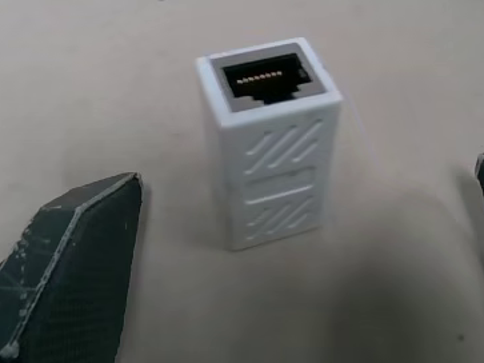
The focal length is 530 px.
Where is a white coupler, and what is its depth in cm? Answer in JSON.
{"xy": [267, 143], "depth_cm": 8.7}
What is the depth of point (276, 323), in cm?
9.2
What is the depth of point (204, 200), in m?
0.11
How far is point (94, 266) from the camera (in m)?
0.07
